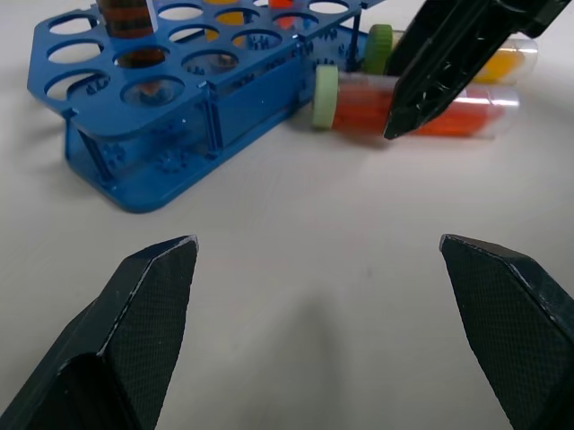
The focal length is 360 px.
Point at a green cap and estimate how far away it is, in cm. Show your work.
Pixel: (327, 73)
Opposite edges: (322, 128), (328, 66)
Apparent span = √((328 − 322)² + (128 − 66)²) = 62 px
Real span ≈ 3.5 cm
Distance = focal length × real span ÷ apparent span = 360 × 3.5 ÷ 62 = 20.3 cm
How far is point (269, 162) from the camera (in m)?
0.198
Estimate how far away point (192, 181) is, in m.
0.183
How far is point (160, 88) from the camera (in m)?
0.178
